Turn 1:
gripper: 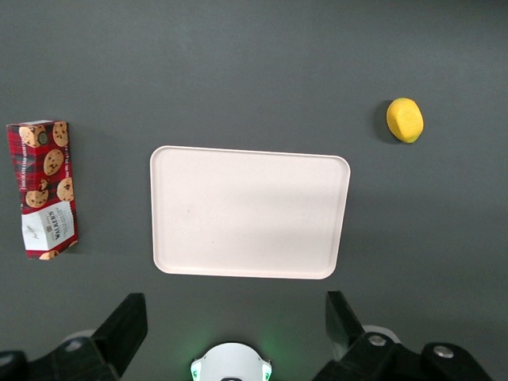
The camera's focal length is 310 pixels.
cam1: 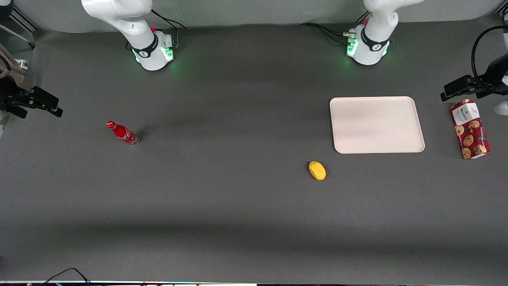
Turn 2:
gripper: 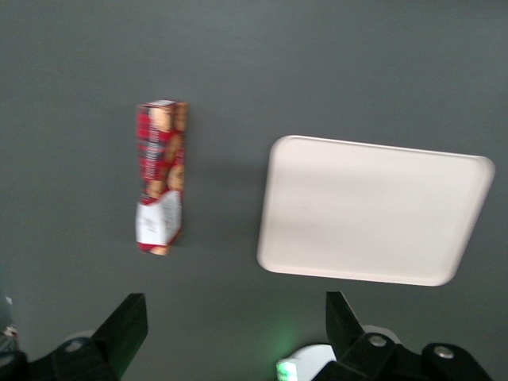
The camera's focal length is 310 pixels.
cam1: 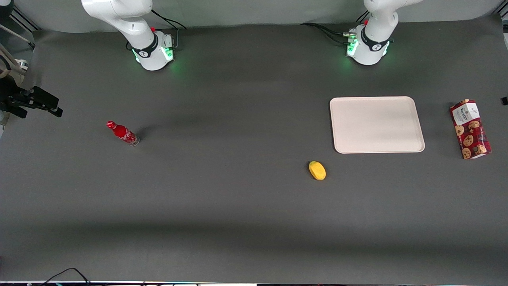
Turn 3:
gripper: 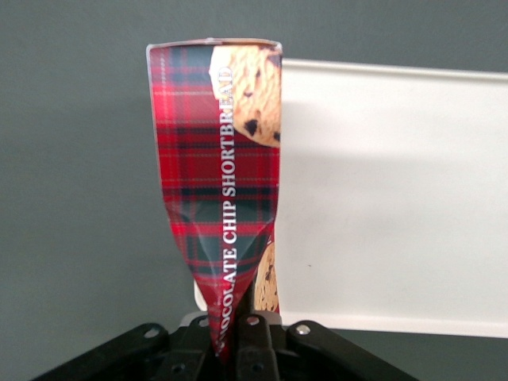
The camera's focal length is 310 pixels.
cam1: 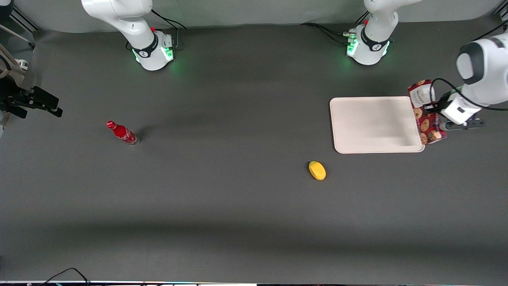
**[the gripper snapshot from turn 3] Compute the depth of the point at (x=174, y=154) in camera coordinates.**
approximately 9.2 cm

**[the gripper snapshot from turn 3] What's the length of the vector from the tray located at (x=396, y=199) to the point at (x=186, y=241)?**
approximately 20.9 cm

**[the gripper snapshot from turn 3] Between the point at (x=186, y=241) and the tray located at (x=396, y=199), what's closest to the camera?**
the point at (x=186, y=241)

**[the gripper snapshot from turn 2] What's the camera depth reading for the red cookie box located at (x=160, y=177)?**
approximately 42.0 cm

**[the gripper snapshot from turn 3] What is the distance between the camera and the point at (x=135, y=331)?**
approximately 11.1 cm

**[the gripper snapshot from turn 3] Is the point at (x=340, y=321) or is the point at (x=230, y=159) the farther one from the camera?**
the point at (x=340, y=321)

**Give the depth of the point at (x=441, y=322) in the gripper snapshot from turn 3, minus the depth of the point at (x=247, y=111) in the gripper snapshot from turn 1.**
-20.9 cm

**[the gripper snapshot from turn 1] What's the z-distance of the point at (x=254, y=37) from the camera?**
approximately 46.9 cm

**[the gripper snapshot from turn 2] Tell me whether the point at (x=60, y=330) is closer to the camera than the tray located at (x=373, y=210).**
no

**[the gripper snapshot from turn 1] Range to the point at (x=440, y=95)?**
approximately 50.4 cm

